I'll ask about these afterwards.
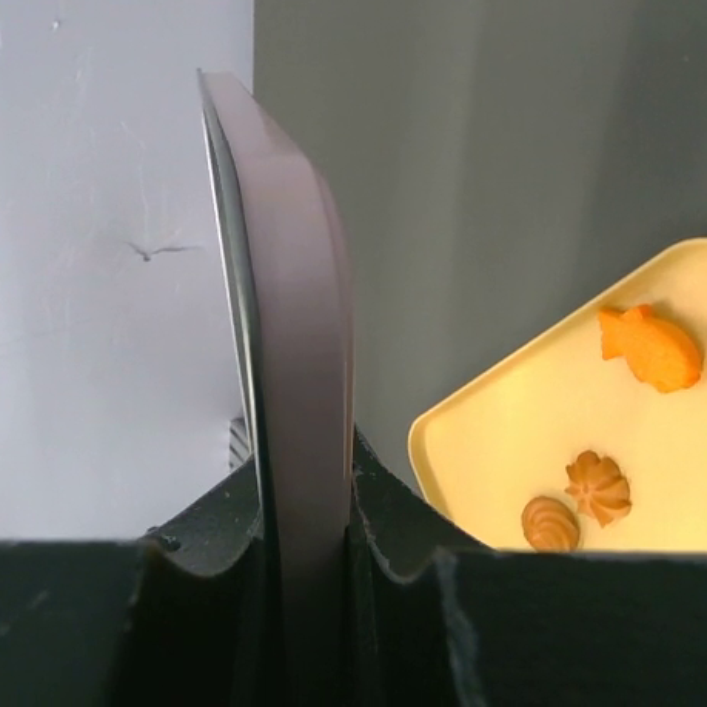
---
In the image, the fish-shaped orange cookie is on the right.
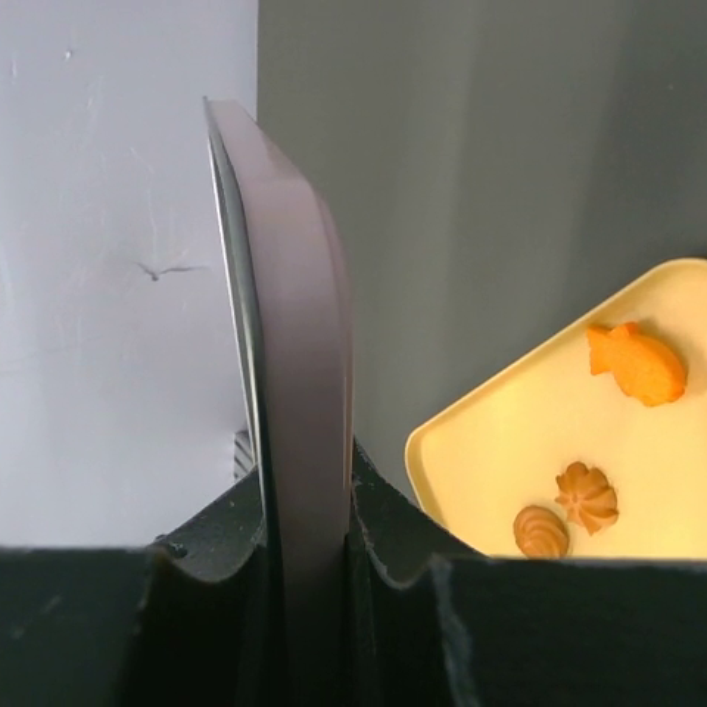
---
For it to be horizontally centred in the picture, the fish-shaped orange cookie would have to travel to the left.
